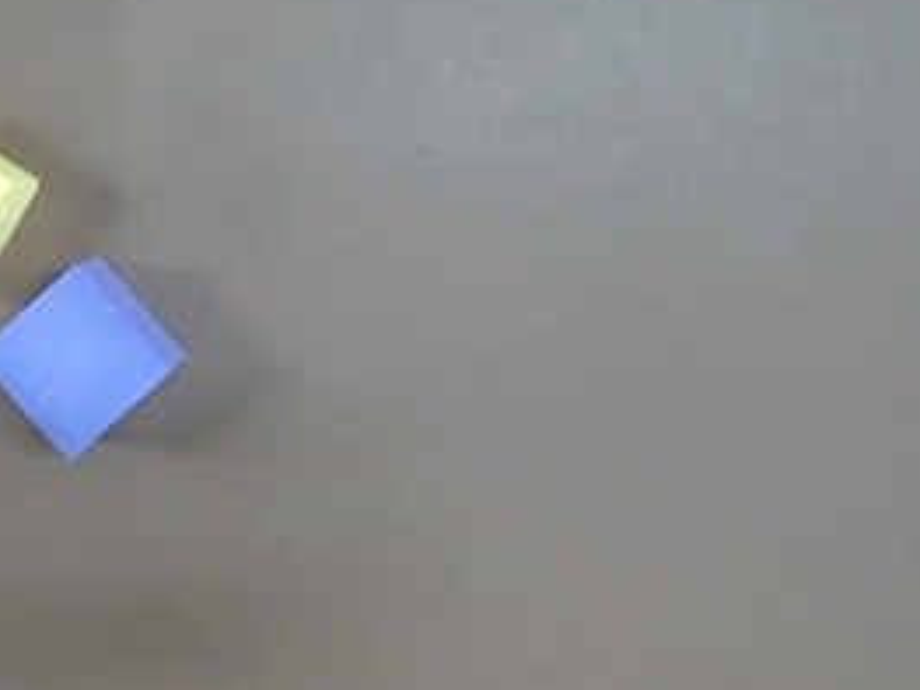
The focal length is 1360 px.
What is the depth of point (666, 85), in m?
0.604
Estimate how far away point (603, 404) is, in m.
0.631
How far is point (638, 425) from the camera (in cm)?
63.3
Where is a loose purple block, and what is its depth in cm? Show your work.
Pixel: (78, 355)
Edge pixels: (22, 408), (143, 302)
Size in the image = √((143 - 22)² + (408 - 302)²) = 161 px
Actual size ≈ 6.8 cm
Distance from the camera = focal length × actual size / size in the image = 1360 × 6.8 / 161 = 57.4 cm
